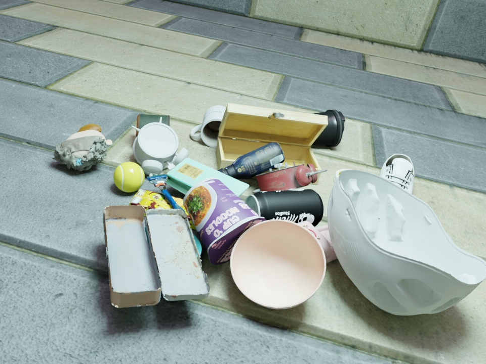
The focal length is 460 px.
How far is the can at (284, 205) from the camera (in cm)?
94.6
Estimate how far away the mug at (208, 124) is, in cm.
125.7
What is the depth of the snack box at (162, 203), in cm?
94.2
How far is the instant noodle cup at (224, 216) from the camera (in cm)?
82.8
